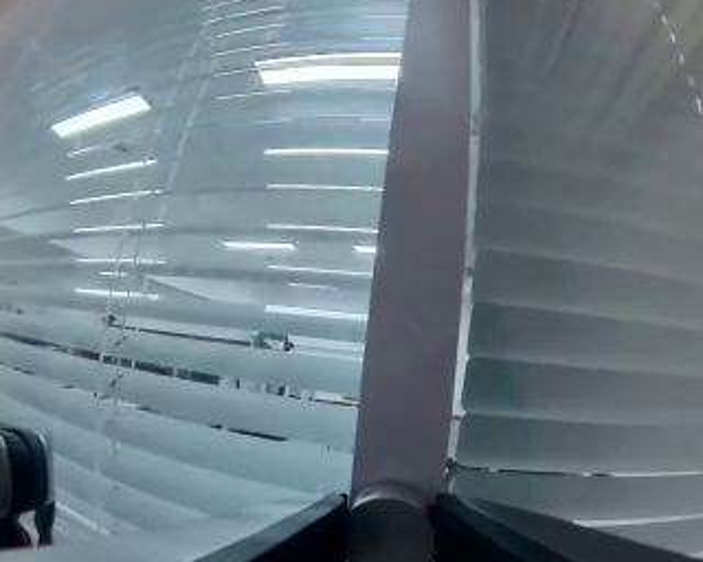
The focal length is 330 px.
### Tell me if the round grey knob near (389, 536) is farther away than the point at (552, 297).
No

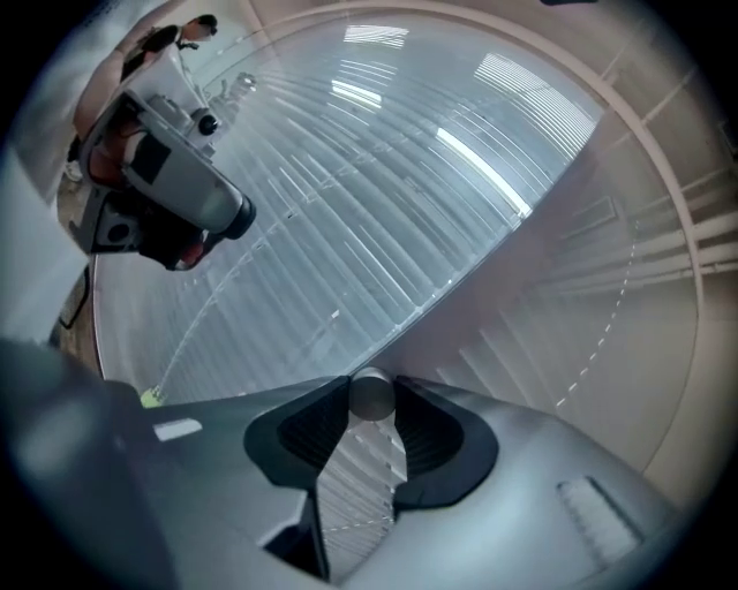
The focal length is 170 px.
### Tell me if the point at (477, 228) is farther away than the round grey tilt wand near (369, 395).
Yes

